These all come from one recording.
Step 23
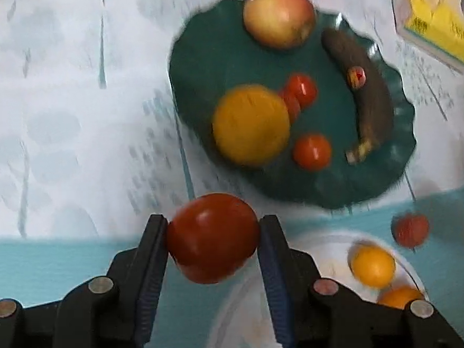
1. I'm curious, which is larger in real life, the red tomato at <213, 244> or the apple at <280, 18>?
The apple.
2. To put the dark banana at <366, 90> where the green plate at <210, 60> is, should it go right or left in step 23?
Left.
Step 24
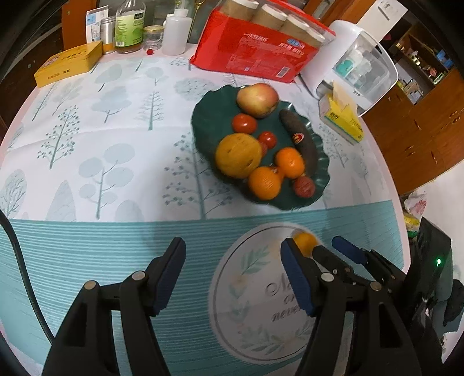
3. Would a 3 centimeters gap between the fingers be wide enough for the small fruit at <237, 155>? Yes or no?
No.
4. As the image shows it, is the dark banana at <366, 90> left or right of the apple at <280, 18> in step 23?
Right.
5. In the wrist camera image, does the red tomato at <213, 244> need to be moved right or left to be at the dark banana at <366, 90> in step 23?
Right.
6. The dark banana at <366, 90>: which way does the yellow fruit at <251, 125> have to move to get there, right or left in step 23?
Right.
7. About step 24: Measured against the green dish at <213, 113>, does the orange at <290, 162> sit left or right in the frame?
Right.
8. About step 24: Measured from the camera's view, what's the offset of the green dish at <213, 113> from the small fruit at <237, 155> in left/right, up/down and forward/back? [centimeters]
Left by 3.4 centimeters, up by 8.5 centimeters, forward by 6.6 centimeters.
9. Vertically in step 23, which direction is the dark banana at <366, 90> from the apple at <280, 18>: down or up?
Down.
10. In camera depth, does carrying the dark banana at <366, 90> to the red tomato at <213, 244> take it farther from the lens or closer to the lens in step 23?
Closer.
